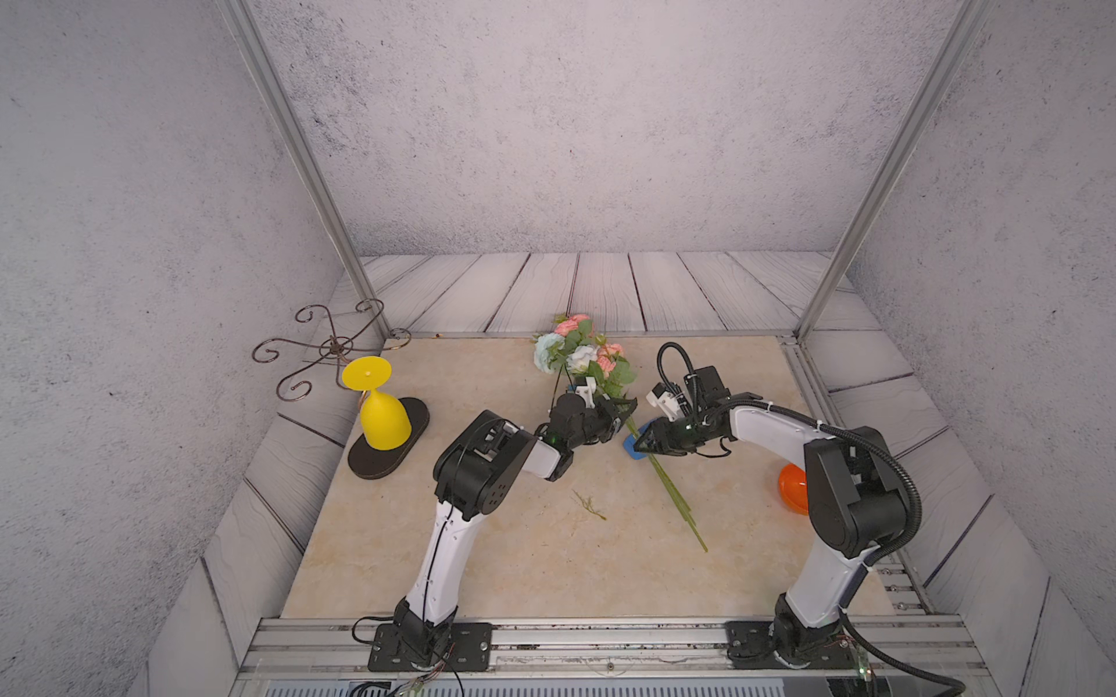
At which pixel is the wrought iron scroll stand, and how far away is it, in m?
(333, 346), 0.769 m
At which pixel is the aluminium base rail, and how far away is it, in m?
(616, 649), 0.759 m
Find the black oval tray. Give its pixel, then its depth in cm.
(365, 462), 96.0 cm
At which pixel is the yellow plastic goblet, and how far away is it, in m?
(386, 427), 0.768 m
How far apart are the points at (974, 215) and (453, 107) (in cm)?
93.9
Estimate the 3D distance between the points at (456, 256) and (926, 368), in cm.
103.9
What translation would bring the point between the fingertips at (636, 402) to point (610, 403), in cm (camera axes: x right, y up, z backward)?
-6.1, 0.1, 4.2
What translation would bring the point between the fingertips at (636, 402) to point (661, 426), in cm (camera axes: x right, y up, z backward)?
2.8, -3.5, 13.0
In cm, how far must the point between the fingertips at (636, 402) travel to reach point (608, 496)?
21.1
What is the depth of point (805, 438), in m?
0.549
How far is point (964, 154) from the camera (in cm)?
75.6
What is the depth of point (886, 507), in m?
0.496
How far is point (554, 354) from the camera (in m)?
1.079
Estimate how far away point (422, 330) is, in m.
1.276
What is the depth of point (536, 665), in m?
0.737
